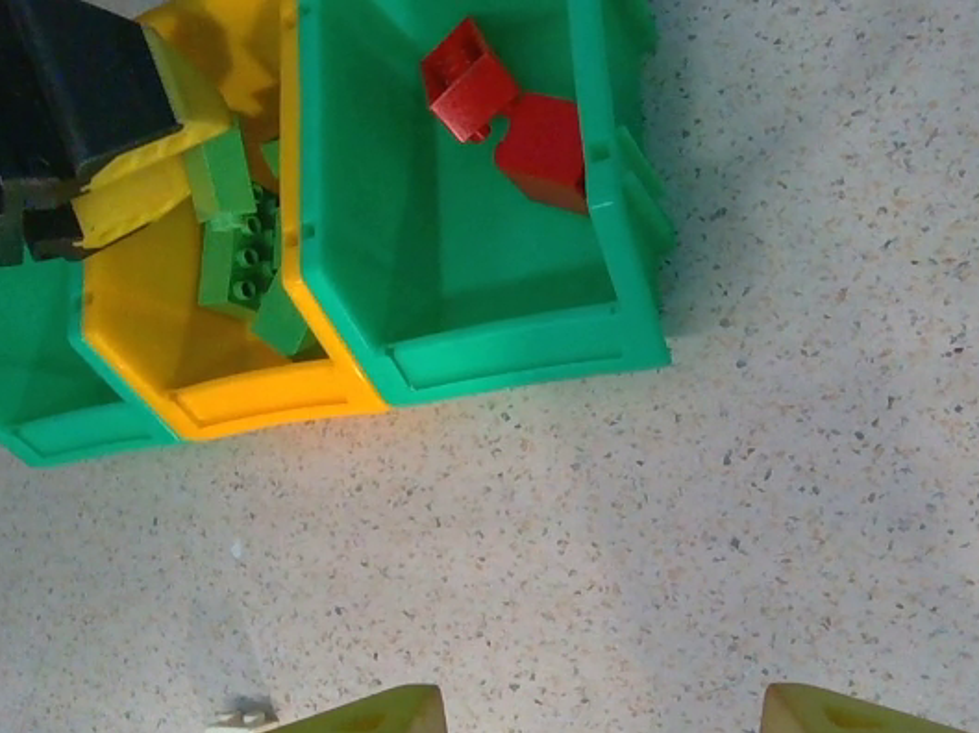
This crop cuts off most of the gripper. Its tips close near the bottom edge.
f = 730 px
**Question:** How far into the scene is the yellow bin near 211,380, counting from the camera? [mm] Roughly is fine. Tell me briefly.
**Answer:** I'd say 321 mm.

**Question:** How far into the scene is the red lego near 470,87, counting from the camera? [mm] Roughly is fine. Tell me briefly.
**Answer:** I'd say 273 mm.

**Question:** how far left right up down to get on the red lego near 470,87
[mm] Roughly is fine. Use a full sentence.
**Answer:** The move is 48 mm to the left and 75 mm up.

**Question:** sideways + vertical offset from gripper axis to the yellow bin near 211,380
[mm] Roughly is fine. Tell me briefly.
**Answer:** It's 171 mm to the left and 41 mm down.

